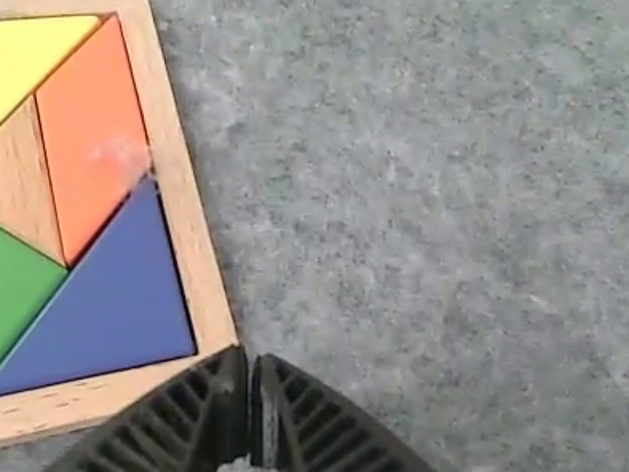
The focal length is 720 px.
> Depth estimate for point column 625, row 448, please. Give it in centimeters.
19.5 centimeters
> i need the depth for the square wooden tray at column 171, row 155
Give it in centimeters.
19.5 centimeters
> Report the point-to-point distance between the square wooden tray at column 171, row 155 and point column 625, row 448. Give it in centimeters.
14.3 centimeters
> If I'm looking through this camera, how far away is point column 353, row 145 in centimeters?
21.7 centimeters
